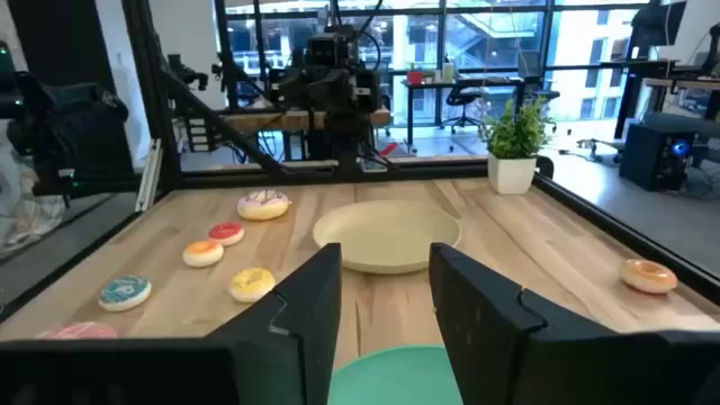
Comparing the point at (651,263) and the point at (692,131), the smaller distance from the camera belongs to the point at (651,263).
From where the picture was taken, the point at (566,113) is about 13.2 ft away.
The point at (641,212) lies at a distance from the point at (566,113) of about 5.3 ft.
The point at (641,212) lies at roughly 9.2 ft from the camera.
